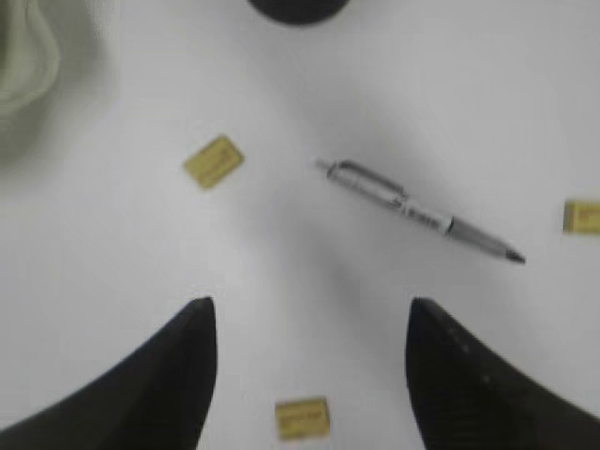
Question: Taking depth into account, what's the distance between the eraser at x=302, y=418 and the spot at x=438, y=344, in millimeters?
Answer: 240 mm

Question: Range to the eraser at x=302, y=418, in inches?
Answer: 12.1 in

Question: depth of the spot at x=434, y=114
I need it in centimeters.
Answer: 29.5 cm

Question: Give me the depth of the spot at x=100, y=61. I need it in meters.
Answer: 0.292 m

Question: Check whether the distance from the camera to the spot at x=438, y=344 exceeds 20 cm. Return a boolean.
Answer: false

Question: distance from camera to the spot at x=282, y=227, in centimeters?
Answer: 30.1 cm

